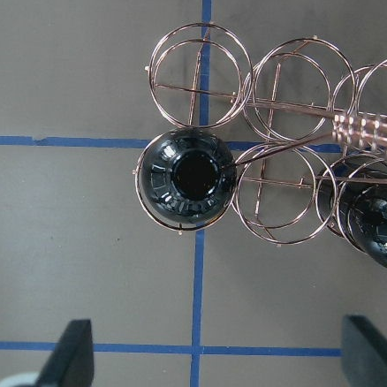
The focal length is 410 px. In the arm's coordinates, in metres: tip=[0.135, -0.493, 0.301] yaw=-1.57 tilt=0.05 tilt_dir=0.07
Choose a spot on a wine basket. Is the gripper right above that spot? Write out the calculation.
Wine basket: pixel (381, 131)
Spot straight below the gripper: (196, 215)
Offset right in the image ≈ 0.055 m
Offset up in the image ≈ 0.074 m
Image right, in the arm's axes = (cos(yaw), sin(yaw)) = (cos(-1.57), sin(-1.57)) = (0.001, -1.000)
Image up, in the arm's axes = (-sin(yaw), cos(yaw)) = (1.000, 0.001)
Move = offset right × image right + offset up × image up = 0.055 × (0.001, -1.000) + 0.074 × (1.000, 0.001) = (0.074, -0.055) m
New position = tip + move = (0.135, -0.493) + (0.074, -0.055) = (0.209, -0.548) m
Distance to move = √(0.074² + (-0.055)²) = 0.092 m
Lined up (within 0.02 m)? 0.092 ≥ 0.02, so no
